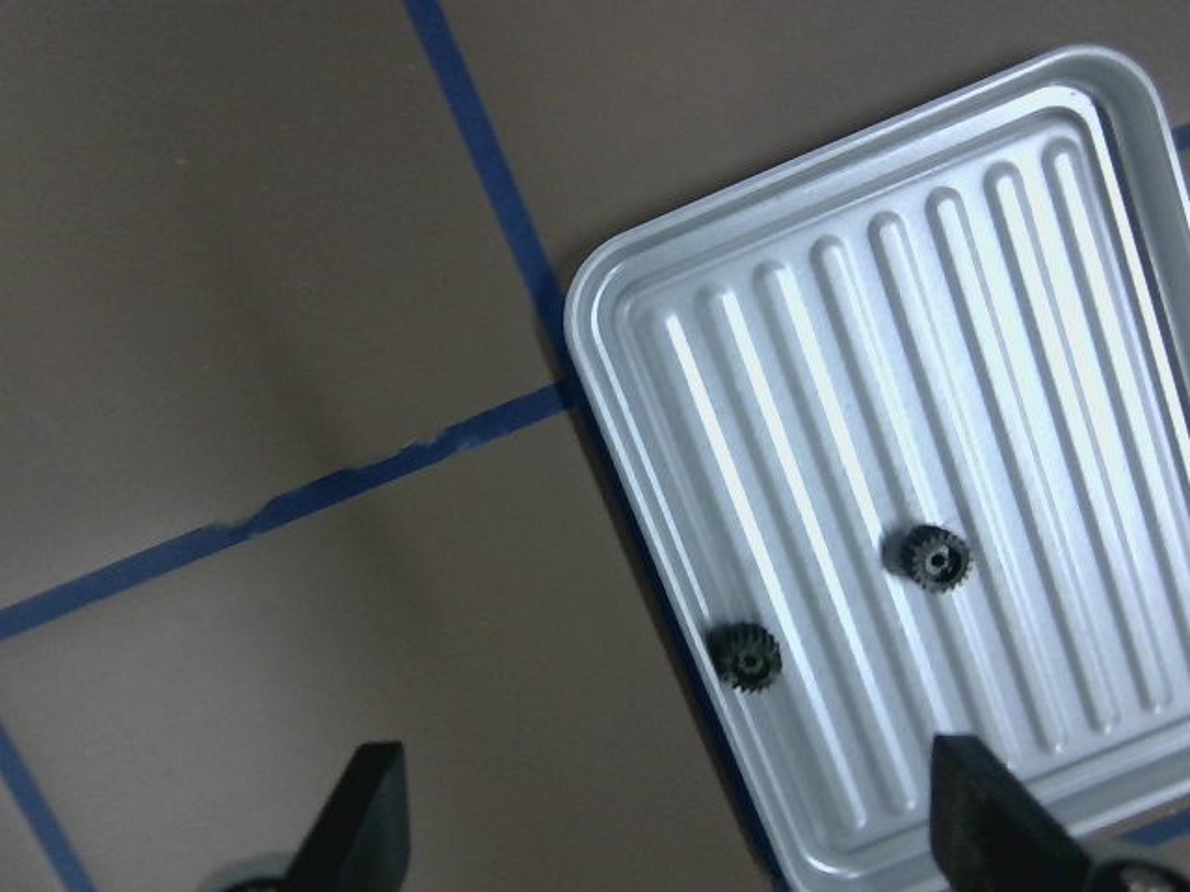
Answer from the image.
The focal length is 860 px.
Input: I'm about to grab the small black gear located at 746,655. How wide is it?
Output: 2.2 cm.
Input: Find the distance between the silver tray located at 923,324 and the small black gear located at 746,655.
Options: 21.4 cm | 4.6 cm | 12.8 cm | 7.7 cm
Output: 12.8 cm
Input: Camera distance of the silver tray?
Options: 15.6 cm | 29.1 cm
Output: 29.1 cm
